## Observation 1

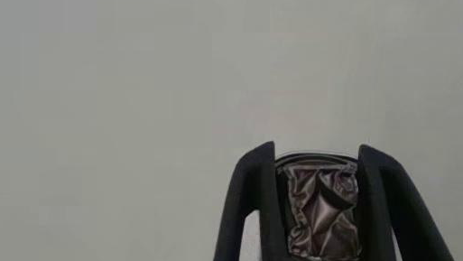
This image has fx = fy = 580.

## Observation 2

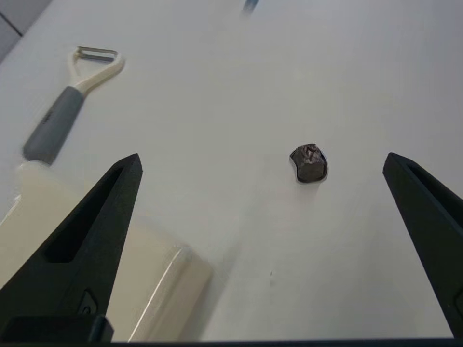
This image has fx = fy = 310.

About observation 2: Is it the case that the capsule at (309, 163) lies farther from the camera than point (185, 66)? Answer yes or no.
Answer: No
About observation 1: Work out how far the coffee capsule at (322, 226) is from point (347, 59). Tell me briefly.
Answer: Straight-line distance, the coffee capsule at (322, 226) to point (347, 59): 65 mm.
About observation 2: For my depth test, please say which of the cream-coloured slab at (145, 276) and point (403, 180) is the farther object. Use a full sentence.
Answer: Comparing the cream-coloured slab at (145, 276) with point (403, 180), the object at greater depth is the cream-coloured slab at (145, 276).
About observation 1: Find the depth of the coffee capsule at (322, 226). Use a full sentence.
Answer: Measured from the camera, the coffee capsule at (322, 226) is 118 mm away.
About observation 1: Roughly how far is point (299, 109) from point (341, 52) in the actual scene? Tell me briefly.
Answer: The Euclidean distance from point (299, 109) to point (341, 52) measures 21 mm.
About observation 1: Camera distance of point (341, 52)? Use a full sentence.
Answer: Seen from the camera, point (341, 52) lies at a depth of 168 mm.
